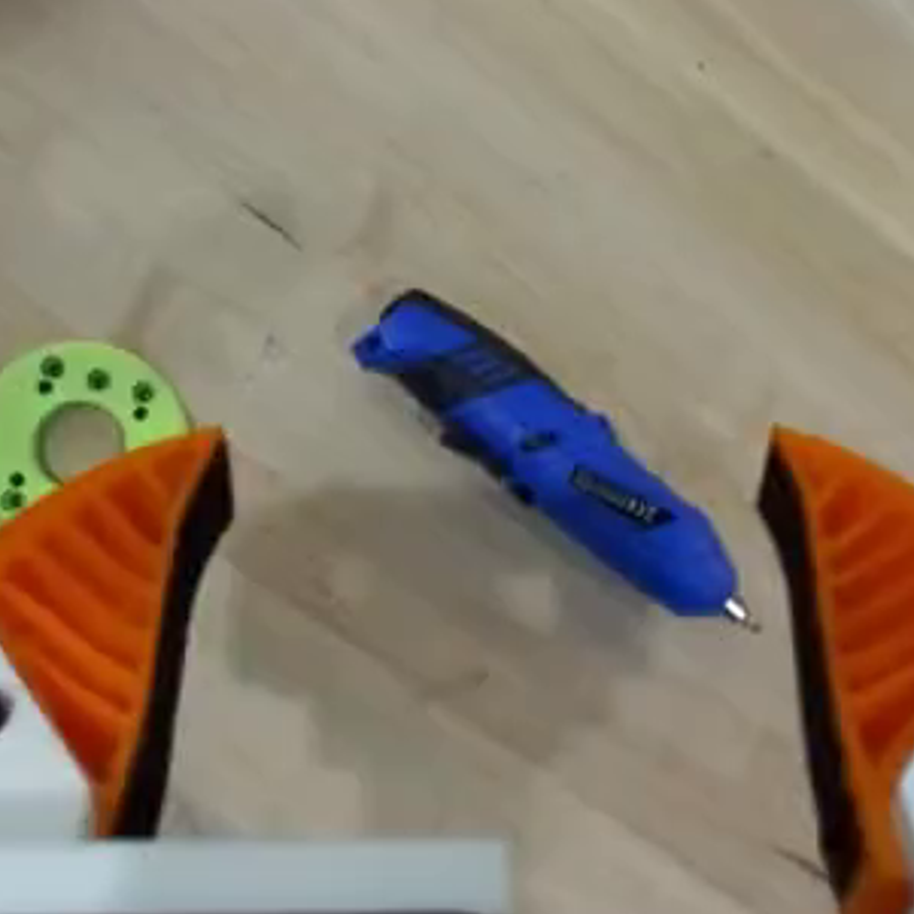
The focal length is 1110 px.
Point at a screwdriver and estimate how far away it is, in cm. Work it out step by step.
Location: (545, 466)
Opposite edges: (376, 317), (739, 593)
Apparent span = √((739 - 376)² + (593 - 317)²) = 456 px
True span ≈ 20.3 cm
Distance from the camera = focal length · true span / apparent span = 1110 · 20.3 / 456 = 49.4 cm
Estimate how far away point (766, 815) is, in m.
0.54
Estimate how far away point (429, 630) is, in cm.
51.4
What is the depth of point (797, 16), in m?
0.57
